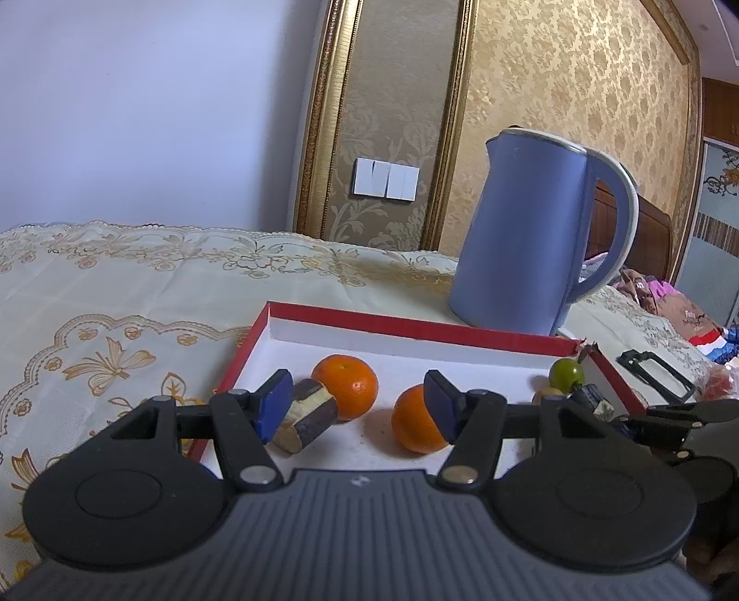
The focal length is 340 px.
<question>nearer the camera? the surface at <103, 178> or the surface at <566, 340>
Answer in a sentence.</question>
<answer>That's the surface at <566, 340>.</answer>
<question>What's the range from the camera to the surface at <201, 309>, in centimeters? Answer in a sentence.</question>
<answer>Its depth is about 31.4cm.</answer>
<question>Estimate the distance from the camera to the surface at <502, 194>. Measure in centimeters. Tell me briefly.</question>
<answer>About 33.9cm.</answer>
